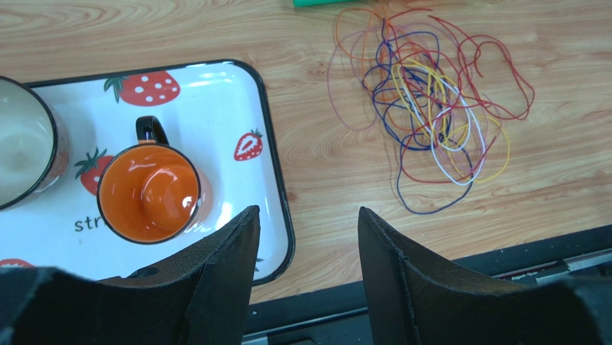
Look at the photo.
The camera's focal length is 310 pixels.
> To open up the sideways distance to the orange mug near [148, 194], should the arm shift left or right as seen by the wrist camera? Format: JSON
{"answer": "right"}
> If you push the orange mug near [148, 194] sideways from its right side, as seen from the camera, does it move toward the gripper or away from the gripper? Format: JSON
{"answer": "away from the gripper"}
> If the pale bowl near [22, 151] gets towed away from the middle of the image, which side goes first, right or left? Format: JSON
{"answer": "left"}
